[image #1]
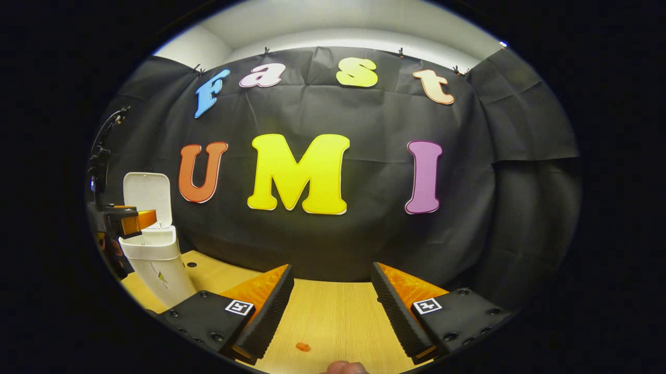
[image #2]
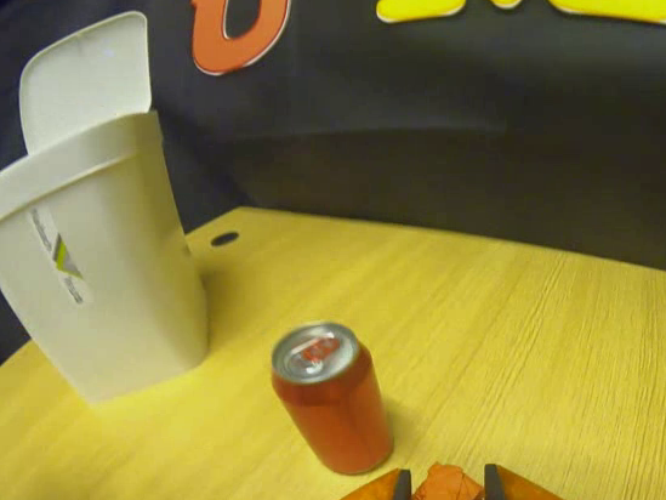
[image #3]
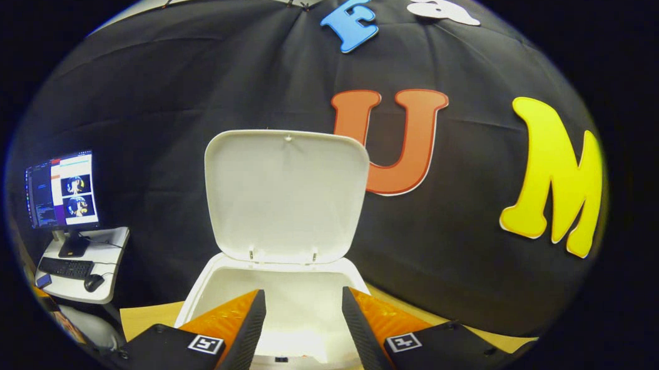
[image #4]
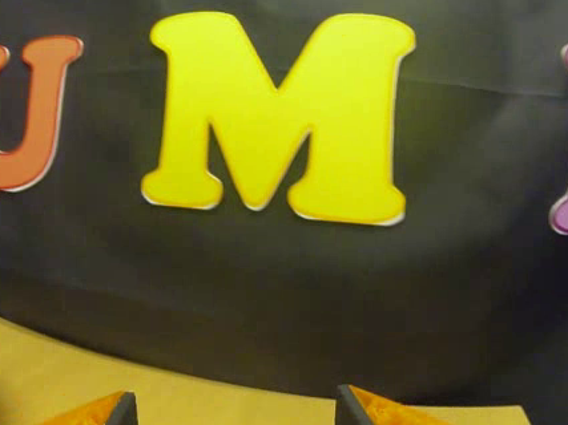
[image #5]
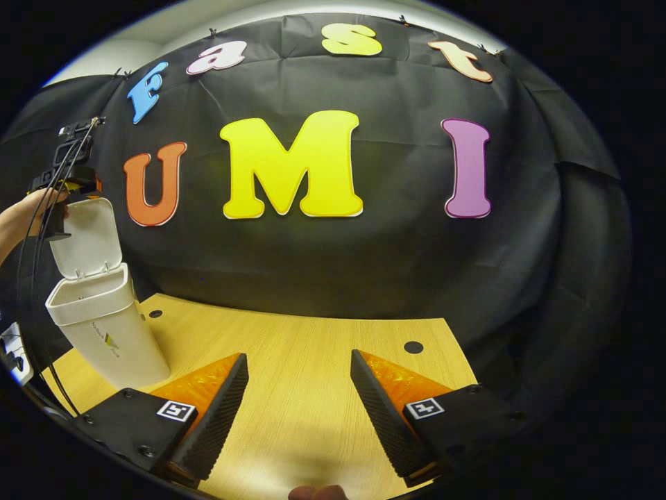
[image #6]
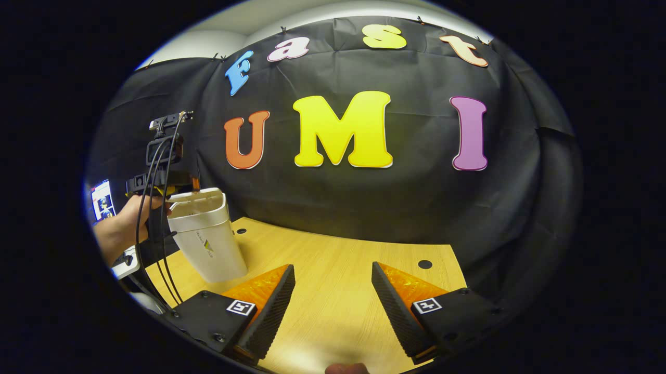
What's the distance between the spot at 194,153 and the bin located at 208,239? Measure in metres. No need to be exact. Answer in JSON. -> {"value_m": 0.74}
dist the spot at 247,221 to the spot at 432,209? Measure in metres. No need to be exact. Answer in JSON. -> {"value_m": 0.88}
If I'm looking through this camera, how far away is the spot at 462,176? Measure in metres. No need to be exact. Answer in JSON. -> {"value_m": 0.44}
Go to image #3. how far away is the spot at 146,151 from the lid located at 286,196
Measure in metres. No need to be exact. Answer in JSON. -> {"value_m": 0.88}
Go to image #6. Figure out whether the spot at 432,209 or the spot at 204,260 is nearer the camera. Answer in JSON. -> {"value": "spot at 204,260"}
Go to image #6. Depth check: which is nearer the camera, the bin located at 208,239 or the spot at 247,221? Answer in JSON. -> {"value": "bin located at 208,239"}
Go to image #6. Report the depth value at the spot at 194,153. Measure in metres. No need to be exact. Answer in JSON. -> {"value_m": 0.71}
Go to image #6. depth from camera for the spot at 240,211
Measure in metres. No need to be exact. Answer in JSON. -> {"value_m": 0.80}
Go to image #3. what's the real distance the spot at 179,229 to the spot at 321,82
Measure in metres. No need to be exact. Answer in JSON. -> {"value_m": 0.94}
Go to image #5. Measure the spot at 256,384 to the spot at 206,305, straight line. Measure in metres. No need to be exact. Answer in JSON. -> {"value_m": 0.40}
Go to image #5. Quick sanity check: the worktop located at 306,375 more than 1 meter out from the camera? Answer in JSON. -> {"value": false}
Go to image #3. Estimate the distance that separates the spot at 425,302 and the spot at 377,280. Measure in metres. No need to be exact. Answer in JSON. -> {"value_m": 0.16}
